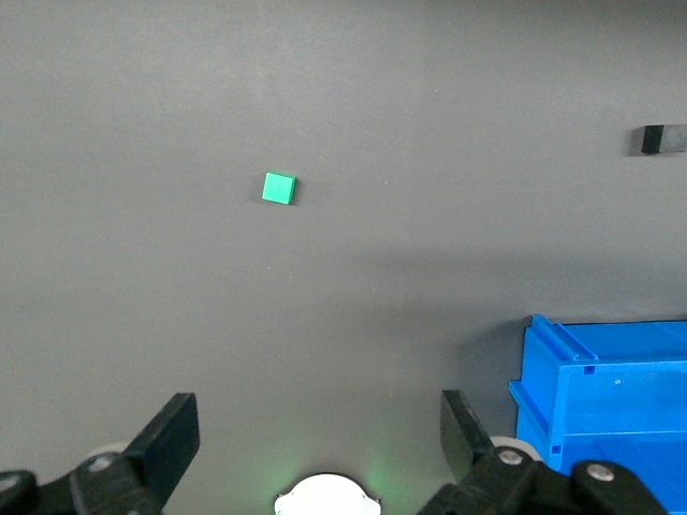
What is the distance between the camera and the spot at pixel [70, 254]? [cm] That's 61.5cm.
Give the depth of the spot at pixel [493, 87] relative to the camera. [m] Approximately 0.545m.
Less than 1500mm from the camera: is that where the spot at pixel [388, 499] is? Yes
